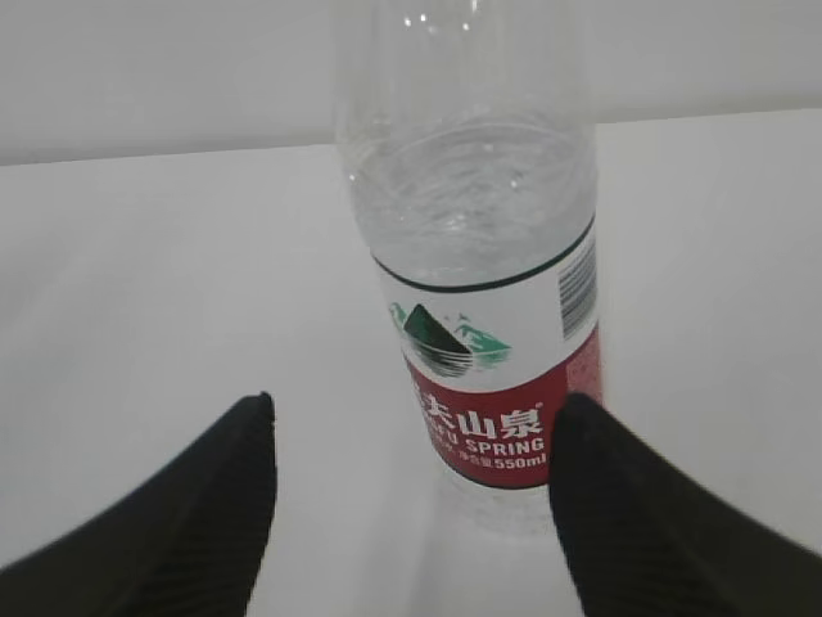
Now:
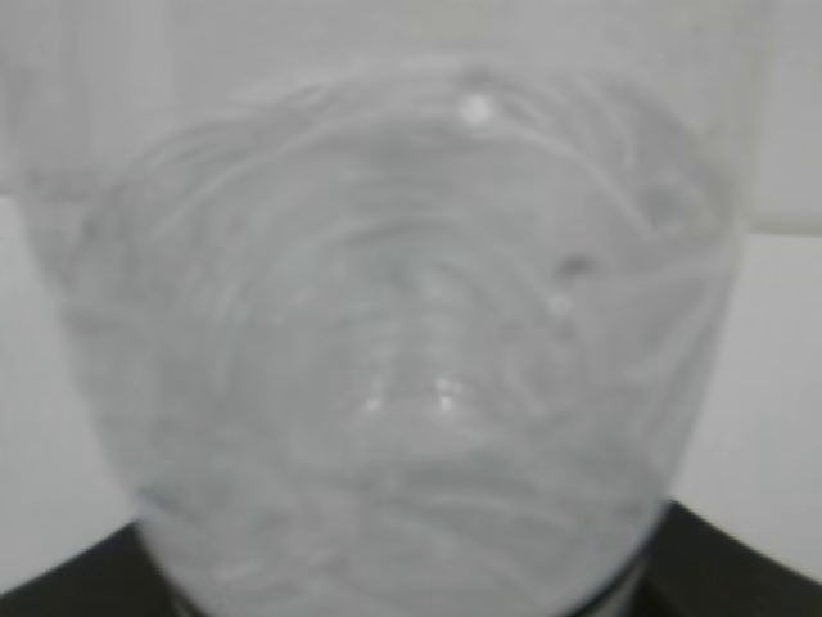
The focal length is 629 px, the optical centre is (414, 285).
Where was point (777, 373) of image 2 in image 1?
[775, 231]
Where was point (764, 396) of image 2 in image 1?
[763, 250]
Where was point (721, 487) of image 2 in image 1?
[722, 319]
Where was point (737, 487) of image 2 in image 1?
[736, 318]
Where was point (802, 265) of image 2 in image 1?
[804, 142]
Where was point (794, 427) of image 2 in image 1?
[787, 270]
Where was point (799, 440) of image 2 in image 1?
[791, 280]
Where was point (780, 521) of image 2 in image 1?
[770, 338]
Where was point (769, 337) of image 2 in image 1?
[771, 204]
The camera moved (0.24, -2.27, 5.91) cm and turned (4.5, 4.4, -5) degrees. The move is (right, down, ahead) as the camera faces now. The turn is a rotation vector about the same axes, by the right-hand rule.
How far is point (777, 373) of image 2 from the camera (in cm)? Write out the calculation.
In image 1: (775, 231)
Lens distortion: small
With the camera's turn undone = (775, 231) rotated by (-4.5, -4.4, 5) degrees = (714, 310)
Shift in x = 714 - 777 = -63 px
Pixels from centre = 714 - 414 = 300 px
Depth = (focal length * move right - pixels from centre * move ahead) / shift = (629 * 0.24 - 300 * 5.91) / (-63) = (150.96 - 1773) / (-63) = -1622.04 / (-63) = 25.7 cm
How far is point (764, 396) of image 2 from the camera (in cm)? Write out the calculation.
In image 1: (763, 250)
Lens distortion: small
With the camera's turn undone = (763, 250) rotated by (-4.5, -4.4, 5) degrees = (702, 327)
Shift in y = 327 - 396 = -69 px
Pixels from centre = 327 - 285 = 42 px
Depth = (focal length * move down - pixels from centre * move ahead) / shift = (629 * (-2.27) - 42 * 5.91) / (-69) = (-1427.83 - 248.22) / (-69) = -1676.05 / (-69) = 24.3 cm
